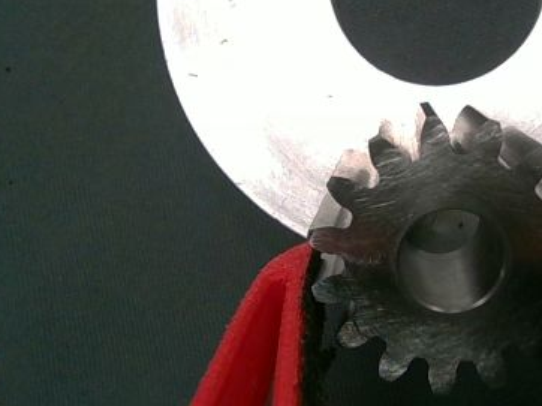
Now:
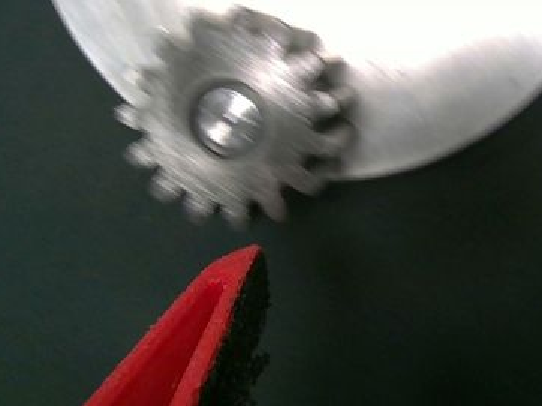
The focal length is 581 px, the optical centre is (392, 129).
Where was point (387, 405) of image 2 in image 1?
out of view
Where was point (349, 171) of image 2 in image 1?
hidden
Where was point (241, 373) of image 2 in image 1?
on the gripper
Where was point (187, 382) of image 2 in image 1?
on the gripper
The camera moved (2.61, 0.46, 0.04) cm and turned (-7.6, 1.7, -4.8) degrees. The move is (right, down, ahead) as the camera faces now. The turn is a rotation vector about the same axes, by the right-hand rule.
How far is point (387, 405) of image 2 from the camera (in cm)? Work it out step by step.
Match in image 1: out of view, so can't triangulate
Depth by eye ~ 14.8 cm
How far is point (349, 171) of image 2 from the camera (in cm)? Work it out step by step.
Match in image 1: hidden, so can't triangulate
Depth by eye ~ 13.6 cm
